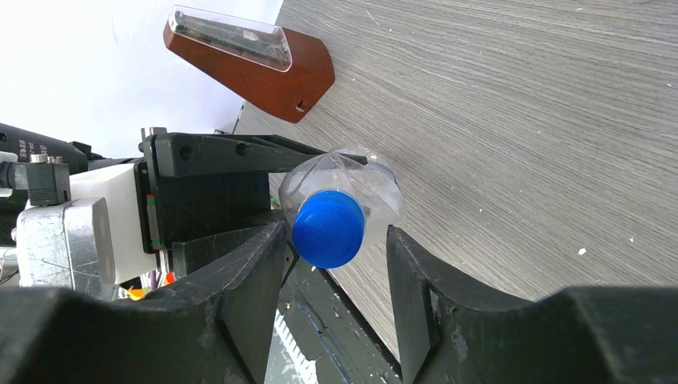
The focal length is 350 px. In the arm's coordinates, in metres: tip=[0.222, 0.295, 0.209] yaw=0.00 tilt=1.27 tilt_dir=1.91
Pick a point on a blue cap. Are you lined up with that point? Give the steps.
Blue cap: at (328, 227)
Spot straight below the gripper: (333, 232)
Gap right in the image ≈ 0.004 m
Gap up in the image ≈ 0.001 m
Image right, in the arm's axes = (cos(yaw), sin(yaw)) = (cos(0.00), sin(0.00)) = (1.000, 0.000)
Image up, in the arm's axes = (-sin(yaw), cos(yaw)) = (0.000, 1.000)
Move = gap right × image right + gap up × image up = 0.004 × (1.000, 0.000) + 0.001 × (0.000, 1.000) = (0.004, 0.001) m
Target = tip + move = (0.222, 0.295) + (0.004, 0.001) = (0.226, 0.296) m
Length of the move = √(0.004² + 0.001²) = 0.004 m
Lined up (within 0.02 m)? 0.004 < 0.02, so yes
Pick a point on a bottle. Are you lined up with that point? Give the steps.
Bottle: at (340, 195)
Spot straight below the gripper: (333, 232)
Gap right in the image ≈ 0.003 m
Gap up in the image ≈ 0.016 m
Image right, in the arm's axes = (cos(yaw), sin(yaw)) = (cos(0.00), sin(0.00)) = (1.000, 0.000)
Image up, in the arm's axes = (-sin(yaw), cos(yaw)) = (0.000, 1.000)
Move = gap right × image right + gap up × image up = 0.003 × (1.000, 0.000) + 0.016 × (0.000, 1.000) = (0.003, 0.016) m
Target = tip + move = (0.222, 0.295) + (0.003, 0.016) = (0.225, 0.311) m
Length of the move = √(0.003² + 0.016²) = 0.016 m
Lined up (within 0.02 m)? 0.016 < 0.02, so yes
